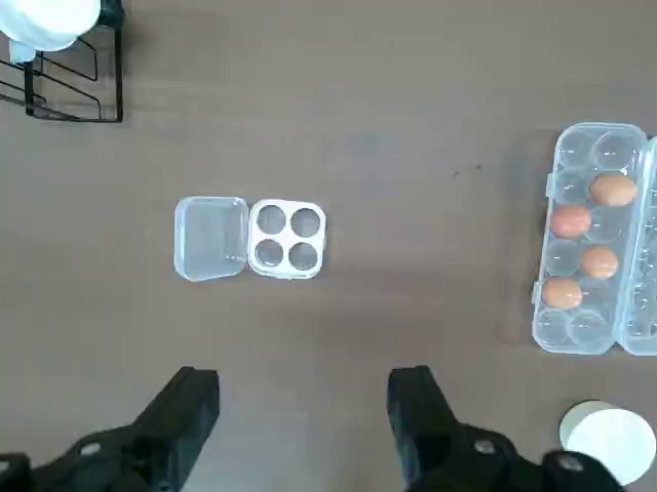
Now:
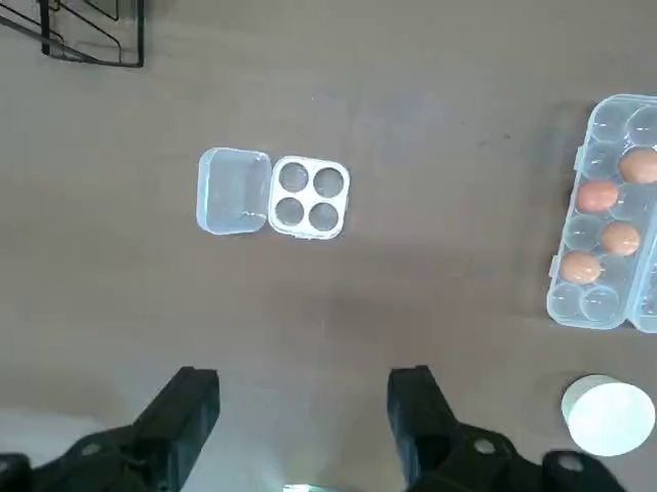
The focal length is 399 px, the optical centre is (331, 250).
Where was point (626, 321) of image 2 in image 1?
[615, 344]
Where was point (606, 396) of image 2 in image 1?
[603, 423]
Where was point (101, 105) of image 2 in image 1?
[83, 159]
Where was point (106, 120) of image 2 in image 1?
[88, 174]
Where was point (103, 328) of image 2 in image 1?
[90, 378]
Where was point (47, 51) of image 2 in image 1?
[32, 113]
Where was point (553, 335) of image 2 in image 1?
[544, 362]
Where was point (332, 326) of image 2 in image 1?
[319, 364]
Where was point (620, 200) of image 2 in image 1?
[595, 223]
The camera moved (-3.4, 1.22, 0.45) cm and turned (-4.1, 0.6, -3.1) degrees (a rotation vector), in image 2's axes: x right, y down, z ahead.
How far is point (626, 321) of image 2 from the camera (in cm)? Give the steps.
Same point in image 1: (615, 344)
Lens distortion: small
With the camera's turn undone = (615, 344) rotated by (4.1, -0.6, 3.1) degrees = (600, 328)
Disparity in x = 600 - 626 = -26 px
Pixels from centre = 600 - 331 = 269 px
Depth = (focal length * move right - pixels from centre * move ahead) / disparity = (399 * (-3.4) - 269 * 0.45) / (-26) = (-1356.6 - 121.05) / (-26) = -1477.65 / (-26) = 56.8 cm
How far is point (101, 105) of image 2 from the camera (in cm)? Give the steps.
Same point in image 1: (83, 159)
Lens distortion: small
With the camera's turn undone = (83, 159) rotated by (4.1, -0.6, 3.1) degrees = (78, 114)
Disparity in x = 78 - 101 = -23 px
Pixels from centre = 78 - 331 = -253 px
Depth = (focal length * move right - pixels from centre * move ahead) / disparity = (399 * (-3.4) - (-253) * 0.45) / (-23) = (-1356.6 - (-113.85)) / (-23) = -1242.75 / (-23) = 54.0 cm
